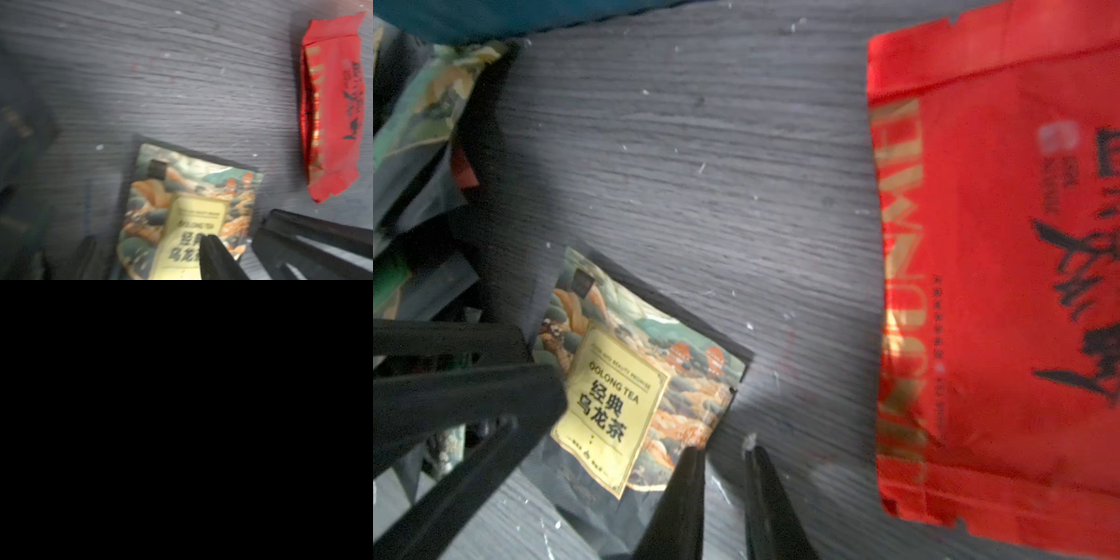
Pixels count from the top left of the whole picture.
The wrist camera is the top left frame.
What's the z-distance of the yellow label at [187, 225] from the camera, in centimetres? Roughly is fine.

12 centimetres

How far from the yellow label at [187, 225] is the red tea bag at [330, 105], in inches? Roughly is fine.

4 inches

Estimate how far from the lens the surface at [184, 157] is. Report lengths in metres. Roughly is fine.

0.11 metres

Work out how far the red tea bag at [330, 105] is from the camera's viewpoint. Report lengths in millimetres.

153 millimetres

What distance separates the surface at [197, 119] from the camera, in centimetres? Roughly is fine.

11 centimetres

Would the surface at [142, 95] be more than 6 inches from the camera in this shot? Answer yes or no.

no

